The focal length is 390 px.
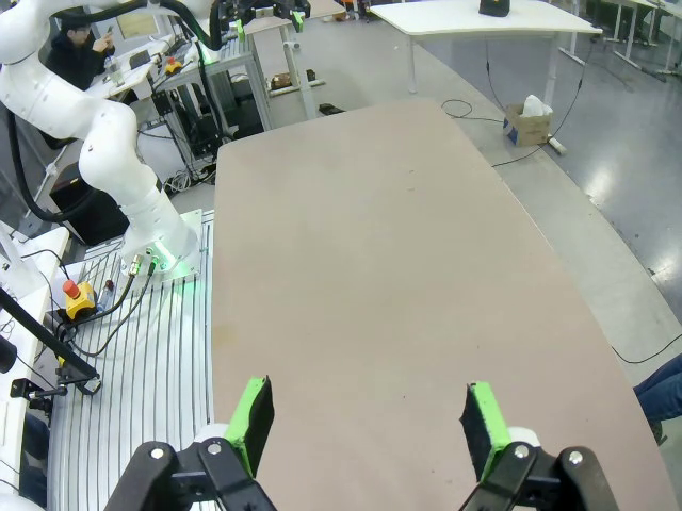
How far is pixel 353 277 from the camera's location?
2.059 feet

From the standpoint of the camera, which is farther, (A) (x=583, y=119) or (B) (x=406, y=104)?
(A) (x=583, y=119)

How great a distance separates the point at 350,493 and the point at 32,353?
2.550 ft

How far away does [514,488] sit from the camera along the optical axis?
0.076 meters

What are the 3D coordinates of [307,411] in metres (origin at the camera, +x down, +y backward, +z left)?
(0.192, -0.498, 0.044)

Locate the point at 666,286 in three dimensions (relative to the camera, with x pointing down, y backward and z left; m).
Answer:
(0.078, -1.391, -1.621)

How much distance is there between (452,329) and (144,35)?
3.158m

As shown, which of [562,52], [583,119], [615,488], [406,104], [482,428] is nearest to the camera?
[482,428]

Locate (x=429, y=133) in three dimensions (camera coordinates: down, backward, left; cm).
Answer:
(-32.8, -85.3, -21.6)

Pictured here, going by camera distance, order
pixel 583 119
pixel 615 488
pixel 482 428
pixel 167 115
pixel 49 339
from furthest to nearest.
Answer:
pixel 583 119 → pixel 167 115 → pixel 49 339 → pixel 615 488 → pixel 482 428

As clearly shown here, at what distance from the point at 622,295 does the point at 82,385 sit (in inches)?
79.54

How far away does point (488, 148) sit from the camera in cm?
221.6

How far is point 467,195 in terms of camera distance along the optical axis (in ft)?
2.319

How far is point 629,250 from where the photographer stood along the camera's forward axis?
1557 millimetres

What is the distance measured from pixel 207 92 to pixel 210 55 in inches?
9.33

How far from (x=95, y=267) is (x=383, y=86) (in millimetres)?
2695

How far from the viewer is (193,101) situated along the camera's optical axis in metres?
2.463

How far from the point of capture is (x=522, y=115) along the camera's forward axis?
6.773 ft

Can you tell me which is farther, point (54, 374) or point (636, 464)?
point (54, 374)

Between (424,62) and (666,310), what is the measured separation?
2.981 metres

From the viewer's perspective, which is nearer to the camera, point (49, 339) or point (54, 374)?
point (49, 339)

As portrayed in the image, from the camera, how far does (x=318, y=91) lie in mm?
3009

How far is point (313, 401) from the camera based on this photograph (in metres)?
0.506
